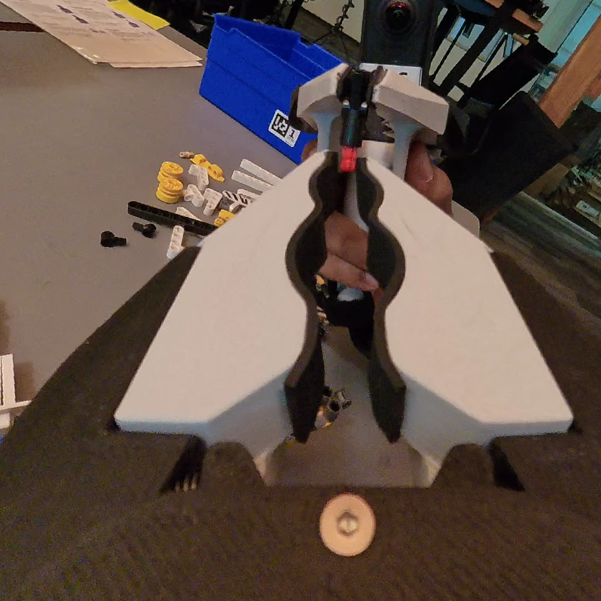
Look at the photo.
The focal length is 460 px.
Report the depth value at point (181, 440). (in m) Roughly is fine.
0.07 m.
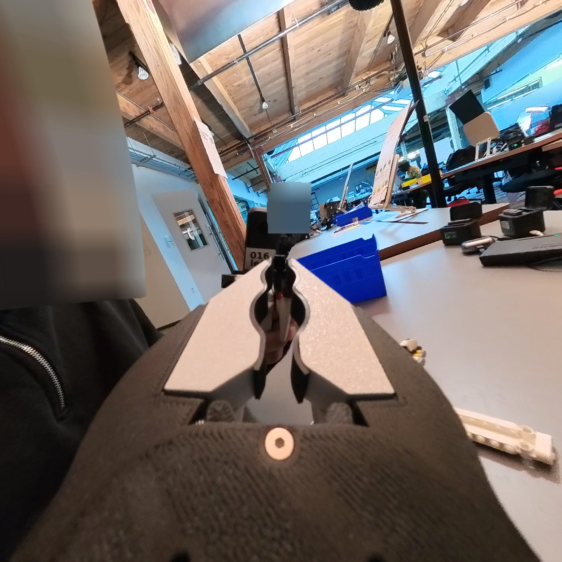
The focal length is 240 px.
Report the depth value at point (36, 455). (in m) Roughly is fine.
0.21 m.
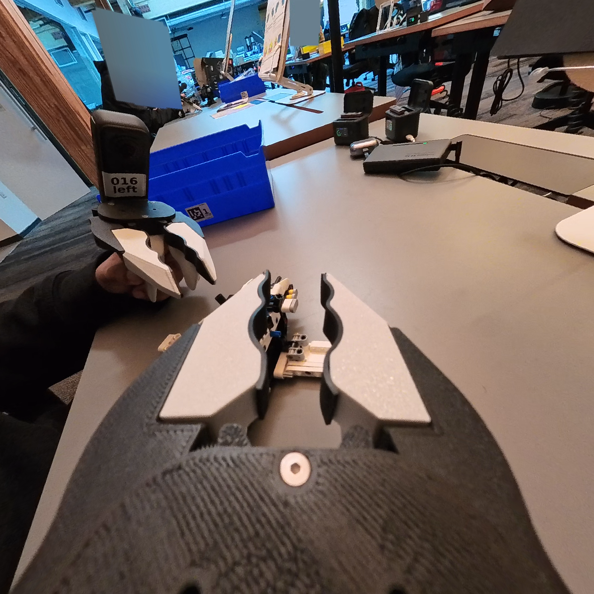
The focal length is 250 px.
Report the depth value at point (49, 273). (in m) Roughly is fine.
2.25 m.
